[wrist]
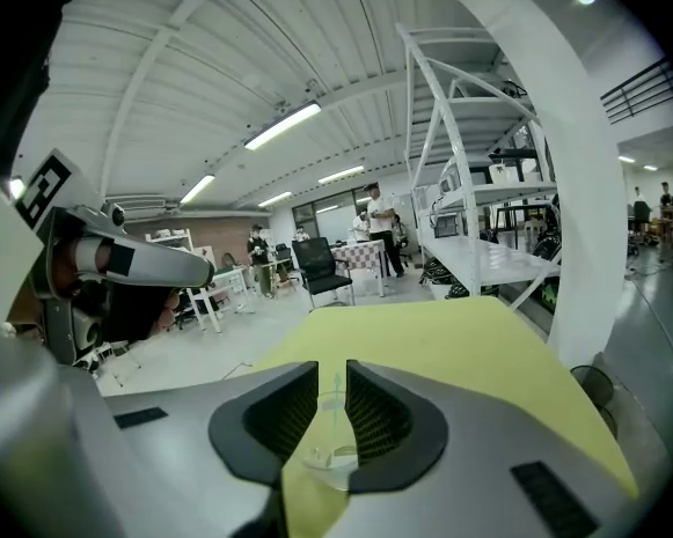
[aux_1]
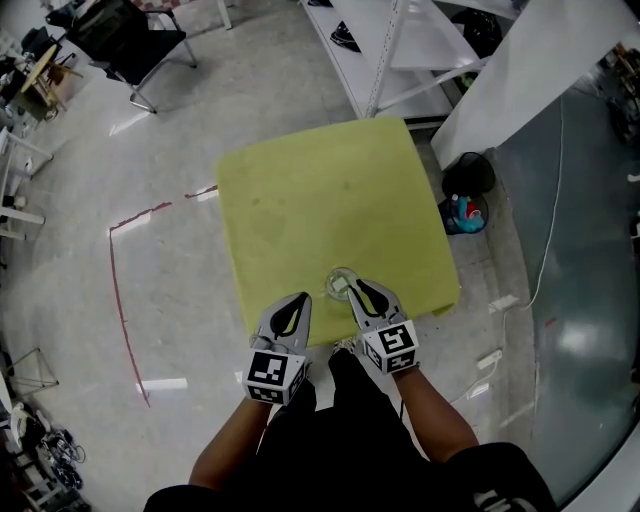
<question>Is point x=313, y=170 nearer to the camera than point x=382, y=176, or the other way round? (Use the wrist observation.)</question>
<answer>Point x=313, y=170.</answer>
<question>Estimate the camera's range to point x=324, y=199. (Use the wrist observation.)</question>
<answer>15.3 feet.</answer>
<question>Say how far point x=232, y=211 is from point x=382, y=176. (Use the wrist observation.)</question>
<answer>15.1 feet.</answer>
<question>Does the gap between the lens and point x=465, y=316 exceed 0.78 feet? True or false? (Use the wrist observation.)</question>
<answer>True.</answer>
